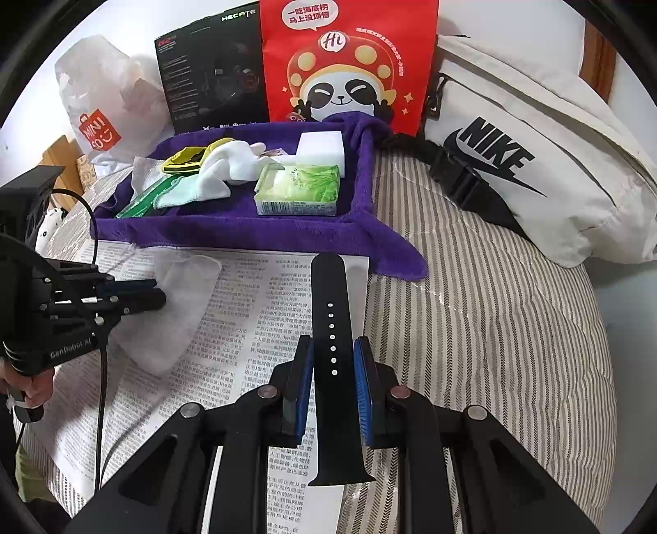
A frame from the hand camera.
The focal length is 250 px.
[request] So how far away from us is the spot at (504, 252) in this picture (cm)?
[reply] I'd estimate 21.3 centimeters.
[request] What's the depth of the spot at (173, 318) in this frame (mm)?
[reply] About 166 millimeters from the camera.
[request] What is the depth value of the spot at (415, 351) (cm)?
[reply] It's about 15.7 centimeters away.
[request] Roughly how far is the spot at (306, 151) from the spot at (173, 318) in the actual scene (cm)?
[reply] The distance is about 20.2 centimeters.
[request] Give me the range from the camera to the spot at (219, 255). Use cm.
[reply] It's 20.0 centimeters away.
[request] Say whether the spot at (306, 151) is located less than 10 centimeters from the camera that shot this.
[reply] no
